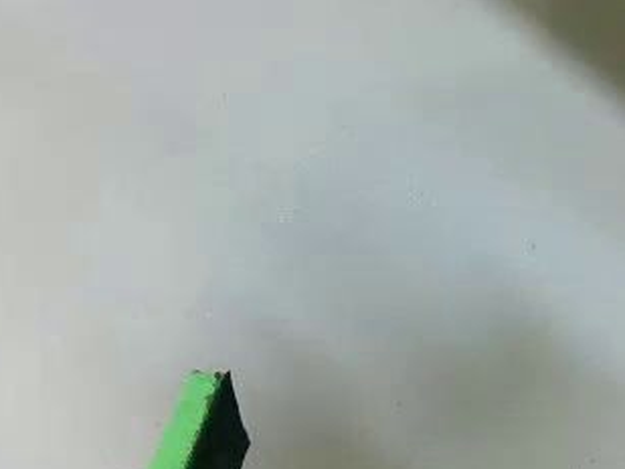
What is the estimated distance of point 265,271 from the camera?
0.242 metres

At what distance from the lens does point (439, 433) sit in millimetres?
238

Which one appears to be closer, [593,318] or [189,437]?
[189,437]

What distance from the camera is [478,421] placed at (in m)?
0.237

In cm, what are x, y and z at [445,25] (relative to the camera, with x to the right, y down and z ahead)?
(4.5, -7.2, 24.1)

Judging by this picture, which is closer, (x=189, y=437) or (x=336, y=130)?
(x=189, y=437)

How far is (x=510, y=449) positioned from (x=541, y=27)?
14.8cm

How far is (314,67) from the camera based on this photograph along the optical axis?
243 mm

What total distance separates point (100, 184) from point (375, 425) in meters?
0.124

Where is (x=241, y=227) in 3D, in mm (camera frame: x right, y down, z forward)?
(-24, -2, 243)

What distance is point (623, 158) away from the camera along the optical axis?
23.7 centimetres

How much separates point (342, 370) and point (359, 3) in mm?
125

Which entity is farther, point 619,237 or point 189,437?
point 619,237

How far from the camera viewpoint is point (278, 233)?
24.2 cm

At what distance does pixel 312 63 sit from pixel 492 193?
0.247 ft

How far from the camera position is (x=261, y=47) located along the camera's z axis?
0.244 meters

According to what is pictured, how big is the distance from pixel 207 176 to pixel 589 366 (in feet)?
0.478

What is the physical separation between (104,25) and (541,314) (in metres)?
0.183

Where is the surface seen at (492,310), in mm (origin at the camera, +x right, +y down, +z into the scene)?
(60, 26, 238)

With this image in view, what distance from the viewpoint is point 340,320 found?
24.1cm

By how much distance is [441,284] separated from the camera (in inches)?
9.42
